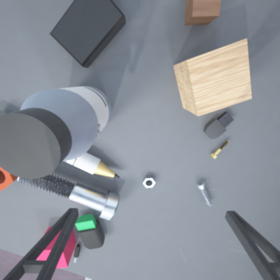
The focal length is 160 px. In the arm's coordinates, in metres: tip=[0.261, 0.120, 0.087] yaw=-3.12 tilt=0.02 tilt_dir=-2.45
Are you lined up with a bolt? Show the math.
Bolt: at (219, 149)
Spot straight below the gripper: (143, 144)
Offset right in the picture ≈ 0.084 m
Offset up in the picture ≈ -0.003 m
Picture right, in the arm's axes = (cos(yaw), sin(yaw)) = (cos(-3.12), sin(-3.12)) = (-1.000, -0.022)
Picture up, in the arm's axes = (-sin(yaw), cos(yaw)) = (0.022, -1.000)
Move = offset right × picture right + offset up × picture up = 0.084 × (-1.000, -0.022) + (-0.003) × (0.022, -1.000) = (-0.084, 0.001) m
Goal = tip + move = (0.261, 0.120) + (-0.084, 0.001) = (0.177, 0.121) m
Length of the move = √((-0.084)² + 0.001²) = 0.084 m
Lined up (within 0.02 m)? 0.084 ≥ 0.02, so no
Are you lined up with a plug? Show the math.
Plug: at (217, 125)
Spot straight below the gripper: (143, 144)
Offset right in the picture ≈ 0.075 m
Offset up in the picture ≈ 0.025 m
Picture right, in the arm's axes = (cos(yaw), sin(yaw)) = (cos(-3.12), sin(-3.12)) = (-1.000, -0.022)
Picture up, in the arm's axes = (-sin(yaw), cos(yaw)) = (0.022, -1.000)
Move = offset right × picture right + offset up × picture up = 0.075 × (-1.000, -0.022) + 0.025 × (0.022, -1.000) = (-0.074, -0.027) m
Goal = tip + move = (0.261, 0.120) + (-0.074, -0.027) = (0.187, 0.093) m
Length of the move = √((-0.074)² + (-0.027)²) = 0.079 m
Lined up (within 0.02 m)? 0.079 ≥ 0.02, so no
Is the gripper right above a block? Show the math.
Block: at (215, 79)
Spot straight below the gripper: (143, 144)
Offset right in the picture ≈ 0.046 m
Offset up in the picture ≈ 0.068 m
Picture right, in the arm's axes = (cos(yaw), sin(yaw)) = (cos(-3.12), sin(-3.12)) = (-1.000, -0.022)
Picture up, in the arm's axes = (-sin(yaw), cos(yaw)) = (0.022, -1.000)
Move = offset right × picture right + offset up × picture up = 0.046 × (-1.000, -0.022) + 0.068 × (0.022, -1.000) = (-0.045, -0.069) m
Goal = tip + move = (0.261, 0.120) + (-0.045, -0.069) = (0.216, 0.051) m
Length of the move = √((-0.045)² + (-0.069)²) = 0.082 m
Lined up (within 0.02 m)? 0.082 ≥ 0.02, so no
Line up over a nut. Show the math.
Nut: at (148, 184)
Spot straight below the gripper: (143, 144)
Offset right in the picture ≈ 0.008 m
Offset up in the picture ≈ -0.051 m
Picture right, in the arm's axes = (cos(yaw), sin(yaw)) = (cos(-3.12), sin(-3.12)) = (-1.000, -0.022)
Picture up, in the arm's axes = (-sin(yaw), cos(yaw)) = (0.022, -1.000)
Move = offset right × picture right + offset up × picture up = 0.008 × (-1.000, -0.022) + (-0.051) × (0.022, -1.000) = (-0.009, 0.051) m
Goal = tip + move = (0.261, 0.120) + (-0.009, 0.051) = (0.252, 0.171) m
Length of the move = √((-0.009)² + 0.051²) = 0.052 m
Lined up before the move (within 0.02 m)? 0.052 ≥ 0.02, so no
